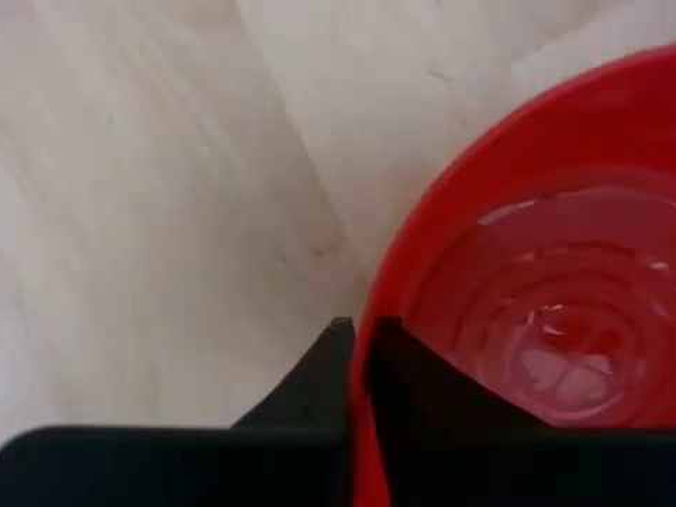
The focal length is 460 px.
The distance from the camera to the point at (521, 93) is 0.098 m.
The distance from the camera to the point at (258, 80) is 0.104 m.
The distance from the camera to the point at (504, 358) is 0.112 m.
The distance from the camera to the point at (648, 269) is 0.105 m.
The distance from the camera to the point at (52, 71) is 0.109 m.
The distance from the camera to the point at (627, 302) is 0.107 m.
